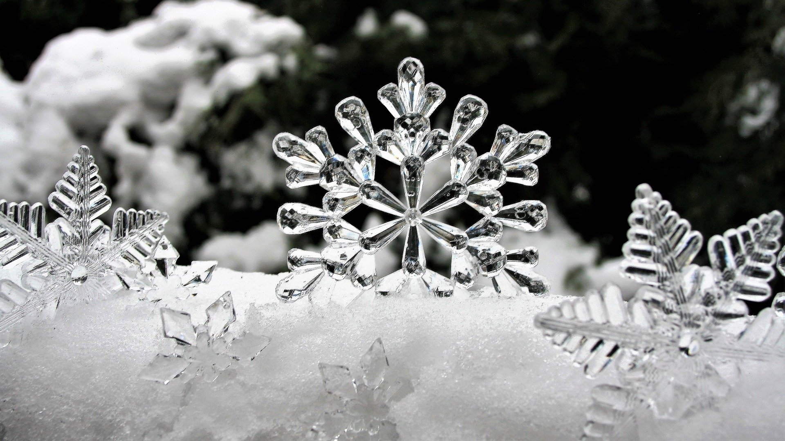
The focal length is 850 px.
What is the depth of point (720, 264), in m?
0.263
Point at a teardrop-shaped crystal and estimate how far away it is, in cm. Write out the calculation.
Position in the image: (411, 83)
Opposite edges: (410, 56), (411, 111)
Size in pixels = sqrt((411 - 410)**2 + (111 - 56)**2) = 55 px
True size ~ 2.0 cm
Depth = focal length * true size / size in pixels = 850 * 2.0 / 55 = 30.9 cm
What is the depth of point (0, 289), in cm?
30.4
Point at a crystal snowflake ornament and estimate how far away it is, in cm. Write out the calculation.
Position in the image: (412, 206)
Opposite edges: (278, 211), (539, 201)
Size in pixels = sqrt((539 - 278)**2 + (211 - 201)**2) = 261 px
True size ~ 9.5 cm
Depth = focal length * true size / size in pixels = 850 * 9.5 / 261 = 30.9 cm
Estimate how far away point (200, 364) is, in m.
0.286
